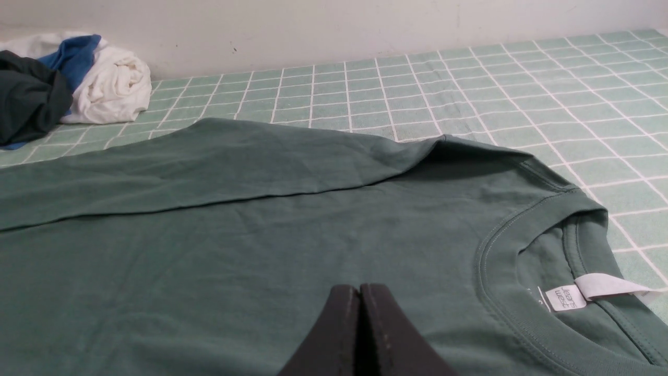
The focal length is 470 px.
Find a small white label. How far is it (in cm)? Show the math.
Position in the image: (564, 296)
Endpoints: (550, 302), (581, 294)
Size in the image = √((581 − 550)² + (302 − 294)²) = 32 px
Actual size ≈ 2.1 cm
Distance from the camera = focal length × actual size / size in the image = 470 × 2.1 / 32 = 30.8 cm
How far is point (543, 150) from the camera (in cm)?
47.2
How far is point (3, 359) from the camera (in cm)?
30.4
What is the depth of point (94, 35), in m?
0.69
